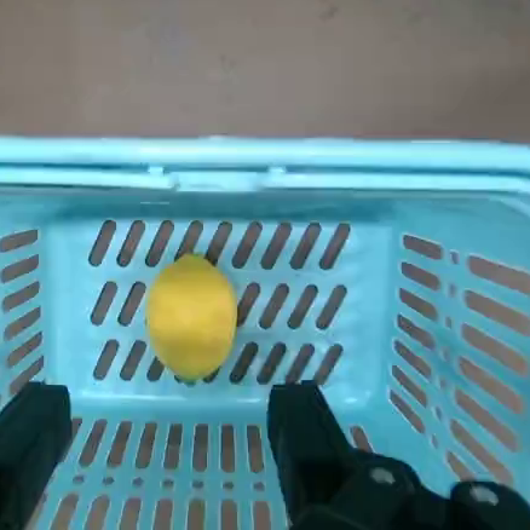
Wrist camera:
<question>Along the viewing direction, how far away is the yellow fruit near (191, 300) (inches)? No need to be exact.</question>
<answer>About 12 inches.</answer>
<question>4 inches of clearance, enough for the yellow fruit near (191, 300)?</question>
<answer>Yes.</answer>
